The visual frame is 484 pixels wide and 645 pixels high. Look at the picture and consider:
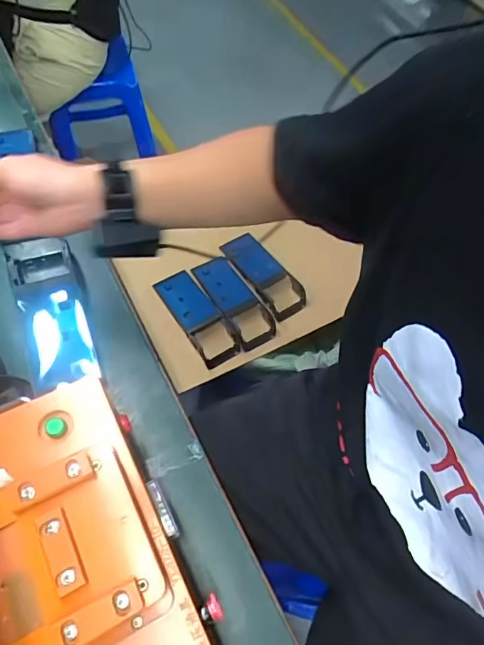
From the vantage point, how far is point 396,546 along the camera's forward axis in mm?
444

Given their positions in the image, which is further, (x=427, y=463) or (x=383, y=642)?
(x=383, y=642)

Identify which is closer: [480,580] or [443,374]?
[443,374]

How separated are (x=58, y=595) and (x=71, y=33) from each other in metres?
1.383

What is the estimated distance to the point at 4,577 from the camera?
0.306 metres

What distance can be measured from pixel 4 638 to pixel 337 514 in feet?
1.127

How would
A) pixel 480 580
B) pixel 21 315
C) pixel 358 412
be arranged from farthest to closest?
pixel 21 315 → pixel 358 412 → pixel 480 580

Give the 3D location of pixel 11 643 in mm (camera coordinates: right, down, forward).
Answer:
(-150, 208, 286)

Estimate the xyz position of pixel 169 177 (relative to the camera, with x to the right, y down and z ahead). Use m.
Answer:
(-0.074, -0.148, 0.452)

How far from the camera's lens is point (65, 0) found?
1119 millimetres

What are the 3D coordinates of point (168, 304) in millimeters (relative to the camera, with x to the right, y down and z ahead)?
(-147, -36, 880)

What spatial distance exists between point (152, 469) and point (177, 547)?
0.272 feet

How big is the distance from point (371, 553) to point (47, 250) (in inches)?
21.45

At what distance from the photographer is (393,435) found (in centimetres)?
41.7

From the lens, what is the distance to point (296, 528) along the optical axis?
52.9 centimetres

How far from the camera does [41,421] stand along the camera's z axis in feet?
1.256

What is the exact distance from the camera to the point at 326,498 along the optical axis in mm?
516

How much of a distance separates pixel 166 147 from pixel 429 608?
2615 mm

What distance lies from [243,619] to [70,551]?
0.209 meters

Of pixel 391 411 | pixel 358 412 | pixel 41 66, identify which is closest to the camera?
pixel 391 411

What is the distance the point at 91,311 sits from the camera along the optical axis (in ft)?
2.071

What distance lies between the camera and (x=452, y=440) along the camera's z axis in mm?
310

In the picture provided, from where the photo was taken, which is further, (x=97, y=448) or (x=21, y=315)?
(x=21, y=315)
